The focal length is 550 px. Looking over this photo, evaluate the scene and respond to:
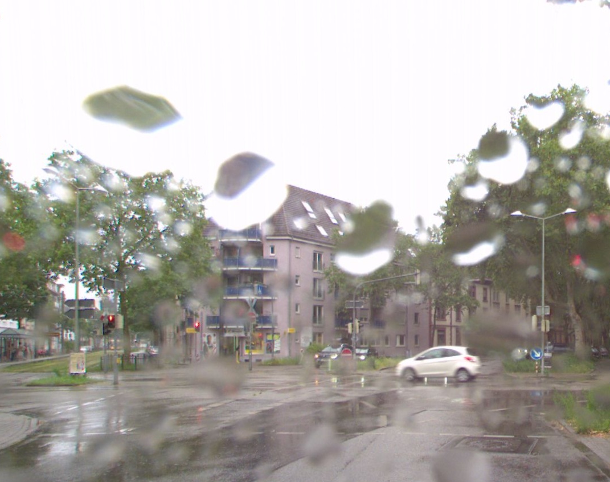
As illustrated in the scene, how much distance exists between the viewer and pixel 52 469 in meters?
7.50

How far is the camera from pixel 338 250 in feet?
184

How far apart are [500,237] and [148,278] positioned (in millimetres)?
21436

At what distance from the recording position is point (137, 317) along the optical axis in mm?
64748

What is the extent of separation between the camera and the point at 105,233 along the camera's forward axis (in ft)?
146

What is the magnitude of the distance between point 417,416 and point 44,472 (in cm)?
614

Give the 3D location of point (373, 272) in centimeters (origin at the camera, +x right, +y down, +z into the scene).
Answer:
(644, 270, 5169)

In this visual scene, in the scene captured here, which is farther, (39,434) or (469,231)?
(469,231)

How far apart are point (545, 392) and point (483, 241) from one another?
11133 mm

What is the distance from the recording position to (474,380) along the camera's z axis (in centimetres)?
2102

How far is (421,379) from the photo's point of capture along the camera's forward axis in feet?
72.5

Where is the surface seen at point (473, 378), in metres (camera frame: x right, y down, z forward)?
(6.70, 5.35, 21.00)

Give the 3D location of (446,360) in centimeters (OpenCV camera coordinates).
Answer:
(573, 470, 2168)

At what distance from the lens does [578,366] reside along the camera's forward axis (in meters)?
28.5

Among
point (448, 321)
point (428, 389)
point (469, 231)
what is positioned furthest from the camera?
point (448, 321)

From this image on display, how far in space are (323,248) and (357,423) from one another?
32.0 meters

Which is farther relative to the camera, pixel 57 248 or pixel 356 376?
pixel 57 248

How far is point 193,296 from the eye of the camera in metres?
41.6

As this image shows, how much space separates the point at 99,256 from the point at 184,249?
189 inches

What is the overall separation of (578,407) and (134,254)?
39.7 meters

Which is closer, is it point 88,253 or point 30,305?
point 88,253

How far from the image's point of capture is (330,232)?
6163cm

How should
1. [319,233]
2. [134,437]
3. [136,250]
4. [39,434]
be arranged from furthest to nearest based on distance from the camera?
1. [319,233]
2. [136,250]
3. [39,434]
4. [134,437]
